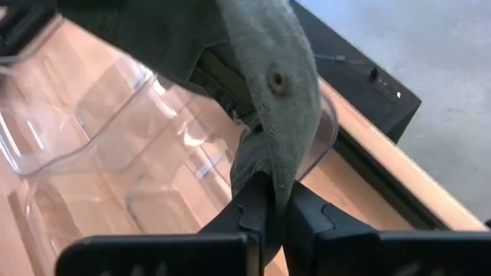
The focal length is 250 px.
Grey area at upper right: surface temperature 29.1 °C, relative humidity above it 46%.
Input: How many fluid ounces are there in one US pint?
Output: There are 16 US fluid ounces in one US pint.
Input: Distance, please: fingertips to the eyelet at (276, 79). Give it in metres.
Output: The eyelet at (276, 79) is 0.045 m away.
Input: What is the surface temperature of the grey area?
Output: 29.1 °C
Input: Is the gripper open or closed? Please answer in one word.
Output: Closed
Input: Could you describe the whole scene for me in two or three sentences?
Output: Dark gripper jaws at the bottom of the view are holding a piece of grey-green cloth with a small round metal fitting on it. Behind it are clear plastic containers on an orange-brown surface. A black flat object and a plain grey area are visible at the upper right.
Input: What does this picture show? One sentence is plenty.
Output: It shows a dark gripper holding a bunched piece of grey-green fabric above clear plastic containers.
